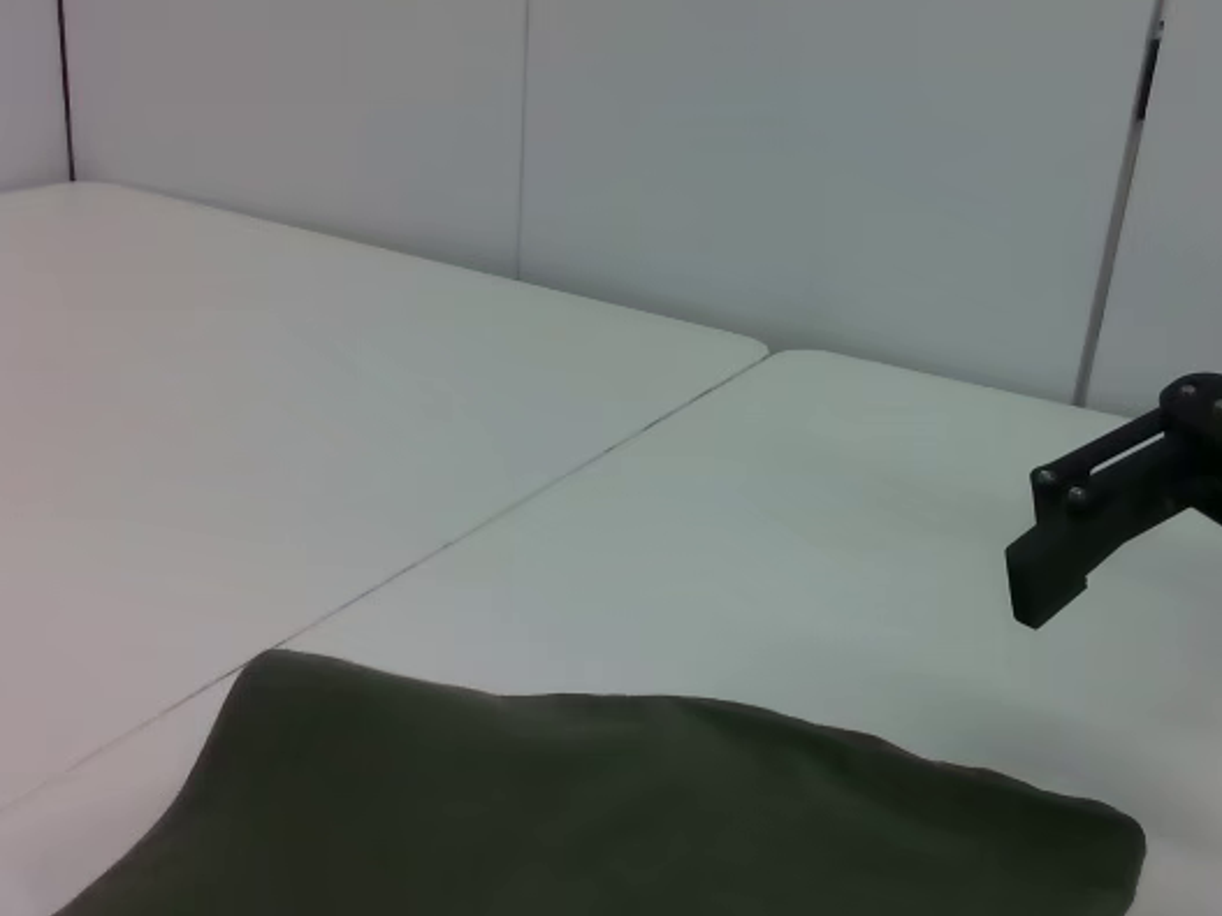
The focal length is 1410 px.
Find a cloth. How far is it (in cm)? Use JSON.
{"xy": [372, 833], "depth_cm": 38.8}
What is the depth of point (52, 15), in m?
0.997
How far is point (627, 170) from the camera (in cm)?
88.4
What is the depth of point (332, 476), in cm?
60.9
